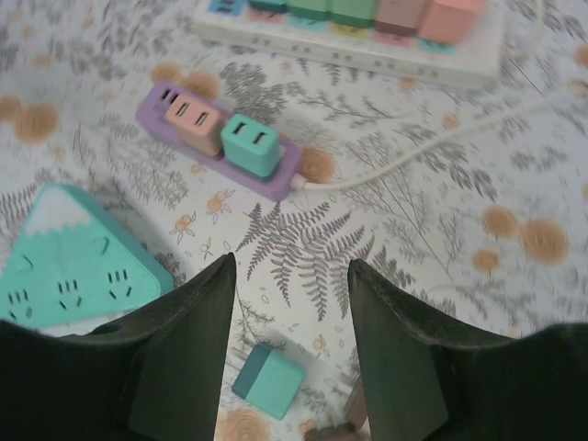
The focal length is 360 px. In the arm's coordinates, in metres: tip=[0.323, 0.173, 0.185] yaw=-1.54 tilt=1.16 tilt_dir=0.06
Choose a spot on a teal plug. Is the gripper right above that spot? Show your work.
Teal plug: at (250, 141)
Going straight down, the gripper lands at: (306, 298)
Offset right in the image ~ -0.038 m
Offset up in the image ~ 0.107 m
Image right, in the arm's axes = (cos(yaw), sin(yaw)) = (cos(-1.54), sin(-1.54)) = (0.031, -1.000)
Image up, in the arm's axes = (-sin(yaw), cos(yaw)) = (1.000, 0.031)
Move = offset right * image right + offset up * image up = -0.038 * (0.031, -1.000) + 0.107 * (1.000, 0.031) = (0.106, 0.041) m
New position = tip + move = (0.323, 0.173) + (0.106, 0.041) = (0.429, 0.214) m
Distance to move = sqrt(0.106**2 + 0.041**2) = 0.114 m
Lined up (within 0.02 m)? 0.114 >= 0.02, so no
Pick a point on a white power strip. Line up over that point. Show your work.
White power strip: at (367, 59)
Going straight down, the gripper lands at: (306, 298)
Offset right in the image ~ 0.061 m
Offset up in the image ~ 0.225 m
Image right, in the arm's axes = (cos(yaw), sin(yaw)) = (cos(-1.54), sin(-1.54)) = (0.031, -1.000)
Image up, in the arm's axes = (-sin(yaw), cos(yaw)) = (1.000, 0.031)
Move = offset right * image right + offset up * image up = 0.061 * (0.031, -1.000) + 0.225 * (1.000, 0.031) = (0.227, -0.054) m
New position = tip + move = (0.323, 0.173) + (0.227, -0.054) = (0.550, 0.119) m
Distance to move = sqrt(0.227**2 + (-0.054)**2) = 0.233 m
Lined up before the move (within 0.02 m)? 0.233 >= 0.02, so no
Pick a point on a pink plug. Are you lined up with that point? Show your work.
Pink plug: at (191, 119)
Going straight down, the gripper lands at: (306, 298)
Offset right in the image ~ -0.085 m
Offset up in the image ~ 0.128 m
Image right, in the arm's axes = (cos(yaw), sin(yaw)) = (cos(-1.54), sin(-1.54)) = (0.031, -1.000)
Image up, in the arm's axes = (-sin(yaw), cos(yaw)) = (1.000, 0.031)
Move = offset right * image right + offset up * image up = -0.085 * (0.031, -1.000) + 0.128 * (1.000, 0.031) = (0.125, 0.089) m
New position = tip + move = (0.323, 0.173) + (0.125, 0.089) = (0.448, 0.262) m
Distance to move = sqrt(0.125**2 + 0.089**2) = 0.153 m
Lined up (within 0.02 m)? 0.153 >= 0.02, so no
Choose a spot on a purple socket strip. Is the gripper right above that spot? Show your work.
Purple socket strip: at (152, 107)
Going straight down, the gripper lands at: (306, 298)
Offset right in the image ~ -0.142 m
Offset up in the image ~ 0.170 m
Image right, in the arm's axes = (cos(yaw), sin(yaw)) = (cos(-1.54), sin(-1.54)) = (0.031, -1.000)
Image up, in the arm's axes = (-sin(yaw), cos(yaw)) = (1.000, 0.031)
Move = offset right * image right + offset up * image up = -0.142 * (0.031, -1.000) + 0.170 * (1.000, 0.031) = (0.166, 0.147) m
New position = tip + move = (0.323, 0.173) + (0.166, 0.147) = (0.489, 0.320) m
Distance to move = sqrt(0.166**2 + 0.147**2) = 0.222 m
Lined up (within 0.02 m)? 0.222 >= 0.02, so no
